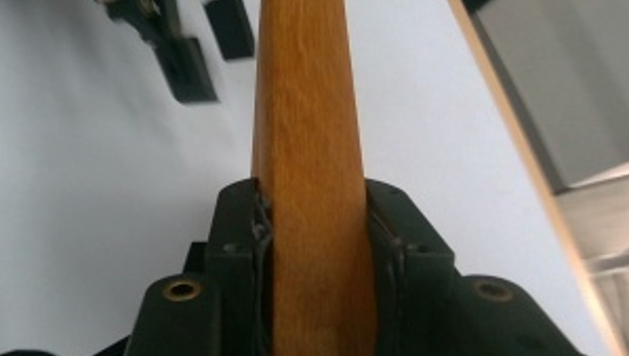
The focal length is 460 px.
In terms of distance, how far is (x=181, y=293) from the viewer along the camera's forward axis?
72 millimetres

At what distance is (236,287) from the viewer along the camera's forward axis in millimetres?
75

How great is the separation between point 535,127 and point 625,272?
2.207 feet

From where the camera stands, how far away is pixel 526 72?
1813mm

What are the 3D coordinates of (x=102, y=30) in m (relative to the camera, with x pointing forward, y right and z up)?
(0.276, -0.133, 0.092)

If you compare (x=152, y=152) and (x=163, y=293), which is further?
(x=152, y=152)

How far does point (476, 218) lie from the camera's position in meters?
0.40

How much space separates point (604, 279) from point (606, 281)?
1.2 centimetres

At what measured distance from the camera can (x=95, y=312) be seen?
21.1cm

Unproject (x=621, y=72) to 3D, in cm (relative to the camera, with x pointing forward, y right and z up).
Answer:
(158.1, 98.7, 33.9)

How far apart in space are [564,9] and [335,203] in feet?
6.23

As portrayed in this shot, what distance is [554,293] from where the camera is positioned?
0.41 m

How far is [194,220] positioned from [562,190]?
1.83 m

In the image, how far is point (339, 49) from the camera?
0.12 metres

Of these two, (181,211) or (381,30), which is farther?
(381,30)

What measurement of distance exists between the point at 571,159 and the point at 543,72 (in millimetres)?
330

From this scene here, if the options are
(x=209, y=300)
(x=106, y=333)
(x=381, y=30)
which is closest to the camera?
(x=209, y=300)

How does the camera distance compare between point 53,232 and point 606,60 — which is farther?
point 606,60

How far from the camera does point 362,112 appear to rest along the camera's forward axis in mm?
376

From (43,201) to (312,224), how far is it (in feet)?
0.61

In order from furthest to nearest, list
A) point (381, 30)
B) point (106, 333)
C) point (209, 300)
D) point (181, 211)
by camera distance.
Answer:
point (381, 30)
point (181, 211)
point (106, 333)
point (209, 300)

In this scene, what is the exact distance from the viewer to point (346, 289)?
0.09m

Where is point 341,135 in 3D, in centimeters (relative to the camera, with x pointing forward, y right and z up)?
(10.4, 0.6, 0.9)
